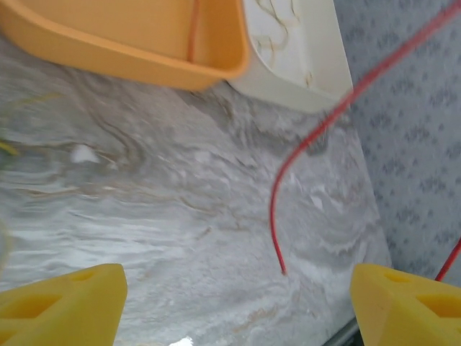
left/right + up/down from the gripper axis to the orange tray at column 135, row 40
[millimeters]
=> left by 117 millimeters / up by 71 millimeters
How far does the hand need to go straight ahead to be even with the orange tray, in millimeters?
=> about 281 millimeters
